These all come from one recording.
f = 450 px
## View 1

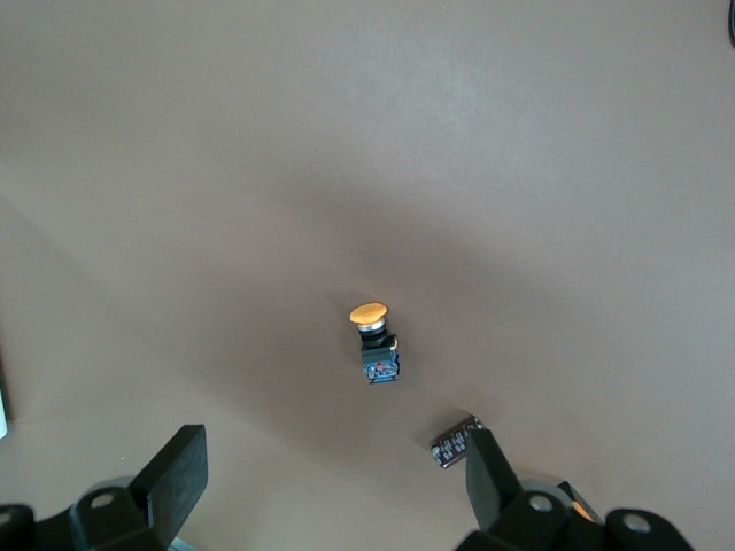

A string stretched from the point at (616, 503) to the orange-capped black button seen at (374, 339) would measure 34cm.
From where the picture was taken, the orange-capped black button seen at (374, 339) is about 46cm away.
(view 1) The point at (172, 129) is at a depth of 46cm.
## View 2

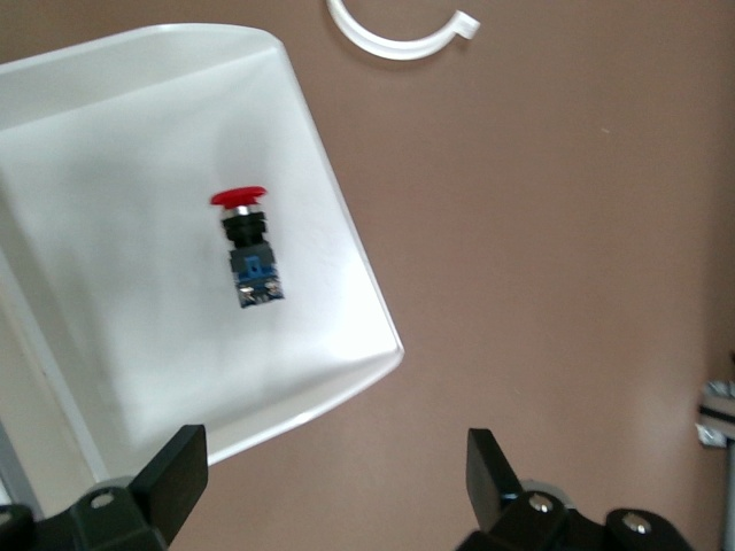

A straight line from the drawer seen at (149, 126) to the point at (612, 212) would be 49cm long.
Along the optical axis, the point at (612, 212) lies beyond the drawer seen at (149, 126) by 20cm.
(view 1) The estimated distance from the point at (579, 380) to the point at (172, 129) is 50cm.
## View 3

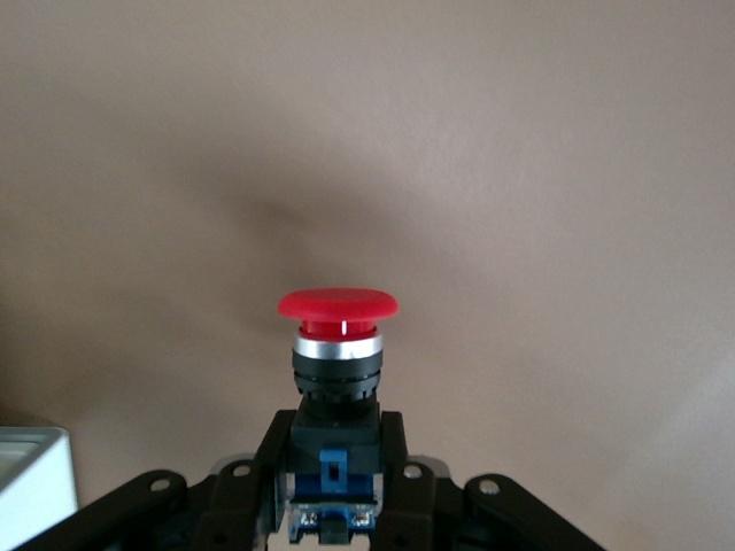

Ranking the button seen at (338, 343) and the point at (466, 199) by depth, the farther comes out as the point at (466, 199).
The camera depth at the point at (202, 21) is 26cm.
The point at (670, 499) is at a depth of 36cm.
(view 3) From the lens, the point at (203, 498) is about 11cm away.
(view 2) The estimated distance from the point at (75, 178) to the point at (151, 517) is 28cm.
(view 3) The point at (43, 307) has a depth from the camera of 31cm.
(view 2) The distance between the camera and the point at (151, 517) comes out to 11cm.
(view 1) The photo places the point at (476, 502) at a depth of 14cm.
